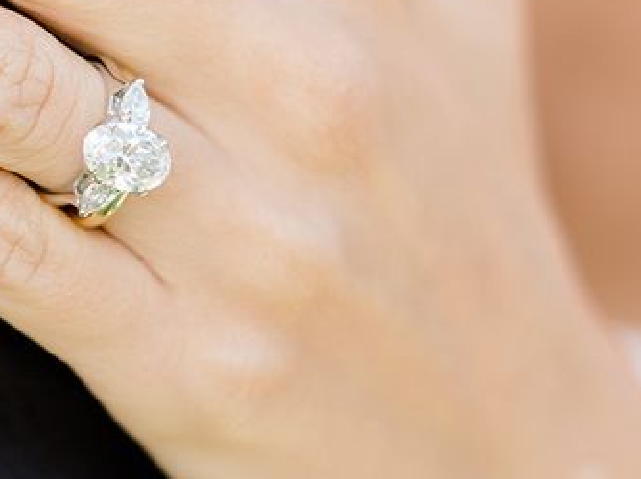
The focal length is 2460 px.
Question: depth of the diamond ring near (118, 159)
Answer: About 29.2cm.

